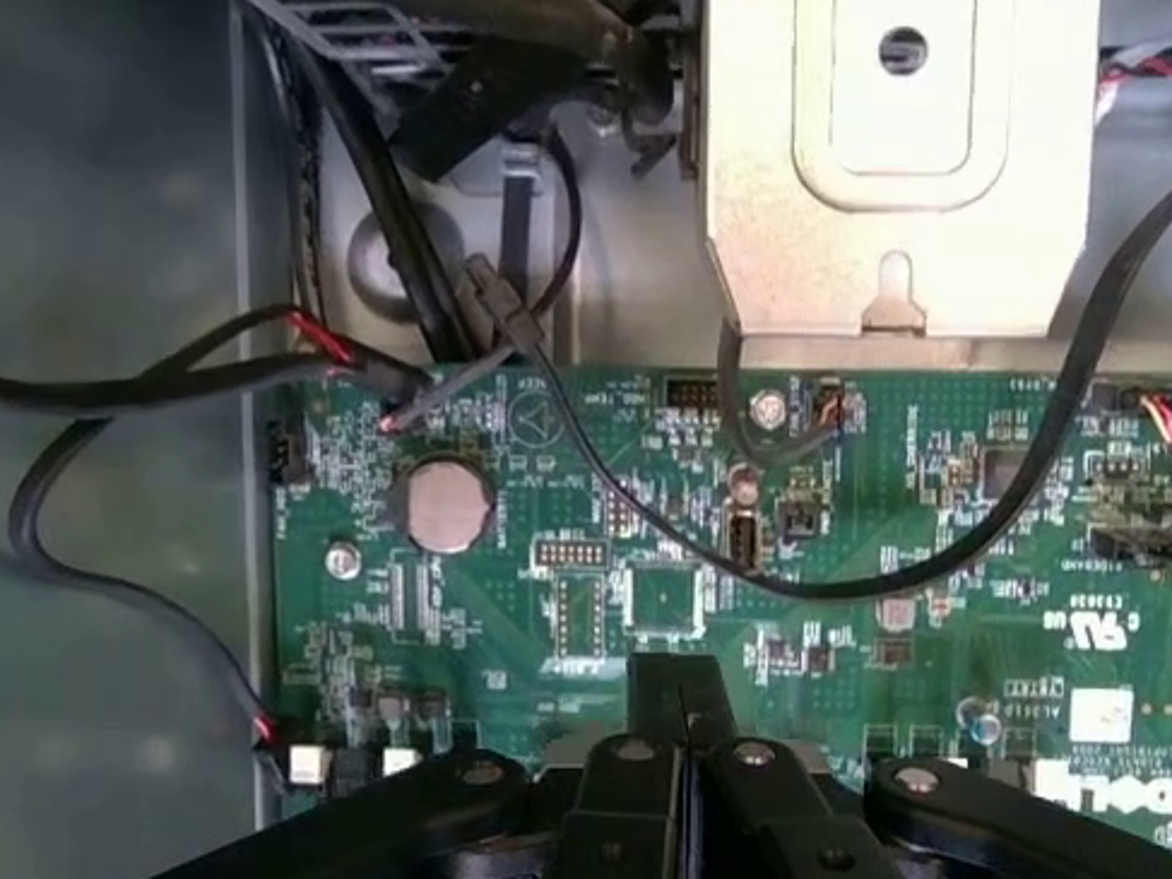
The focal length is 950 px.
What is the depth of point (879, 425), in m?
0.206
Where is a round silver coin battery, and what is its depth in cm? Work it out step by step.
Location: (446, 502)
Endpoints: (391, 504), (494, 504)
Span in pixels = 494 - 391 = 103 px
True span ~ 2.3 cm
Depth = focal length * true span / span in pixels = 950 * 2.3 / 103 = 21.2 cm
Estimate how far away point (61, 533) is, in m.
0.144
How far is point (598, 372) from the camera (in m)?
0.210
